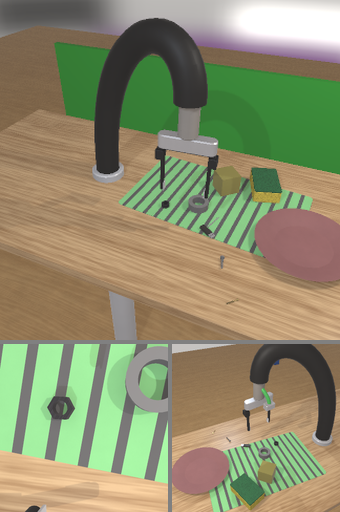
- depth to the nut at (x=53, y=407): 21.6 centimetres
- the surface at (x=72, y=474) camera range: 22.7 centimetres
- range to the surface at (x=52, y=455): 22.7 centimetres
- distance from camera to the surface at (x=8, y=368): 22.6 centimetres
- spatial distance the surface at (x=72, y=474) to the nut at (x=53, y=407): 6.3 centimetres
